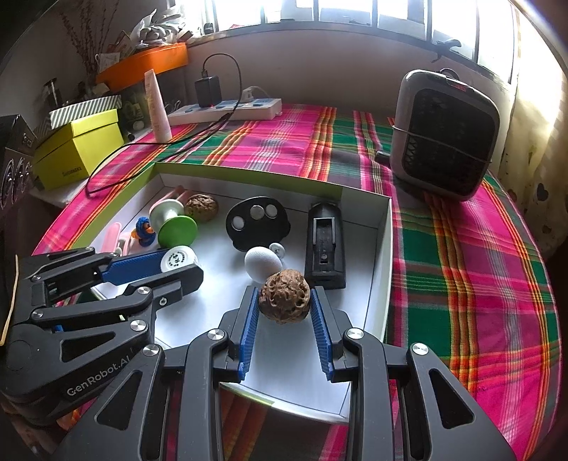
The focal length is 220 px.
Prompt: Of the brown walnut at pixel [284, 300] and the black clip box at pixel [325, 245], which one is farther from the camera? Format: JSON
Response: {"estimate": "black clip box"}

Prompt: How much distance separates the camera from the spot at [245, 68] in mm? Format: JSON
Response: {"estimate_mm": 439}

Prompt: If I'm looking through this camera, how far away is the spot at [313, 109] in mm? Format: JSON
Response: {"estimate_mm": 396}

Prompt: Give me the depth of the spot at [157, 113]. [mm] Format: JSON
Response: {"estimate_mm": 288}

